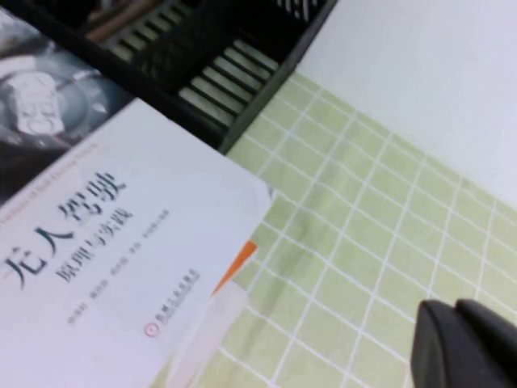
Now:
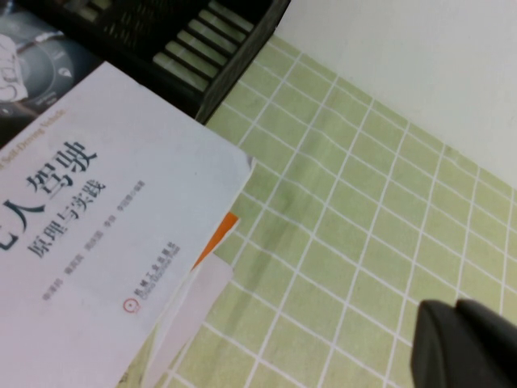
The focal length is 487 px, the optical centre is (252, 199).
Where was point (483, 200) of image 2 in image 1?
[500, 233]
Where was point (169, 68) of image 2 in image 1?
[194, 102]
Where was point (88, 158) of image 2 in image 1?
[117, 188]
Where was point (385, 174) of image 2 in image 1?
[401, 204]
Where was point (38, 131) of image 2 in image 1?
[72, 162]
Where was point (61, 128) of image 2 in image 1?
[93, 160]
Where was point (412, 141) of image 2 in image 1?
[429, 173]
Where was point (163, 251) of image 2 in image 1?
[184, 278]
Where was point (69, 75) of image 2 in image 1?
[103, 110]
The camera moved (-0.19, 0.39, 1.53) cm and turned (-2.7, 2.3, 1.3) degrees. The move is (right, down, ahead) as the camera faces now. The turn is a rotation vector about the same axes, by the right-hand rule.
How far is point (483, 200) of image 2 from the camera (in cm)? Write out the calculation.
In image 1: (500, 233)
Lens distortion: small
Without the rotation = (500, 233) rotated by (2.7, -2.3, -1.3) degrees = (476, 204)
Shift in x = 476 - 483 = -7 px, too small to triangulate
Depth by eye ≈ 53.9 cm
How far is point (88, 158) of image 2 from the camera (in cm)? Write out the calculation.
In image 1: (117, 188)
Lens distortion: small
Without the rotation = (117, 188) rotated by (2.7, -2.3, -1.3) degrees = (95, 168)
Shift in y = 168 - 158 = 10 px
Pixels from centre = 168 - 199 = -31 px
Depth = (focal length × move down - pixels from centre × move ahead) / shift = (487 × 0.39 - (-31) × 1.53) / 10 = (189.93 - (-47.43)) / 10 = 237.36 / 10 = 23.7 cm
